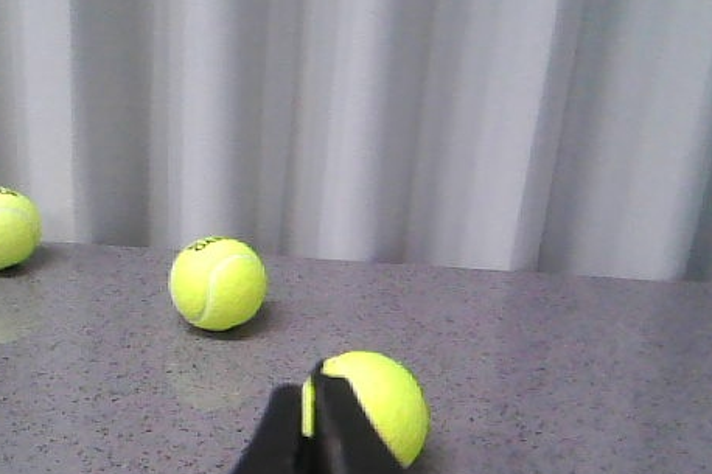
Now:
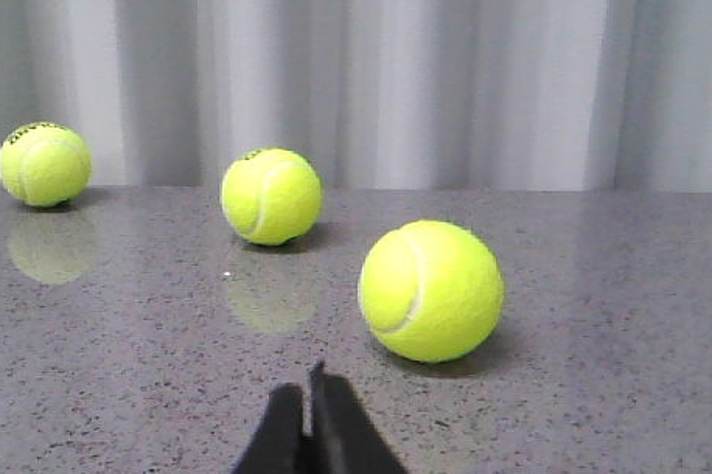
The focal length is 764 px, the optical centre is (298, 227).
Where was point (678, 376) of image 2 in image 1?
out of view
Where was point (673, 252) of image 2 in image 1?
[584, 352]
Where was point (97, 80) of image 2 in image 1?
[50, 140]
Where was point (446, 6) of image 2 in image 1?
[393, 94]
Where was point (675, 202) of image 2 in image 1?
[591, 289]
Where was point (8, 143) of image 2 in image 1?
out of view
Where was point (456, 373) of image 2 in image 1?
out of view
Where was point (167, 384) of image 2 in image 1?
out of view
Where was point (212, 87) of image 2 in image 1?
[164, 151]
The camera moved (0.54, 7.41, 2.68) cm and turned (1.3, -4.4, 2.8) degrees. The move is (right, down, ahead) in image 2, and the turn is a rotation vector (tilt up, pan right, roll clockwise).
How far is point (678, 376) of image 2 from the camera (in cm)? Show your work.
Same point in image 1: out of view, so can't triangulate
Estimated depth ≈ 35.2 cm
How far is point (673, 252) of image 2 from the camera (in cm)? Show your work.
Same point in image 1: (584, 352)
Lens distortion: small
Corrected for the turn = (584, 352) rotated by (-1.3, 4.4, -2.8) degrees = (661, 358)
Shift in y = 358 - 252 = 106 px
Pixels from centre = 358 - 227 = 131 px
Depth = (focal length * move down - pixels from centre * move ahead) / shift = (764 * 7.41 - 131 * 2.68) / 106 = (5661.24 - 351.08) / 106 = 5310.16 / 106 = 50.1 cm
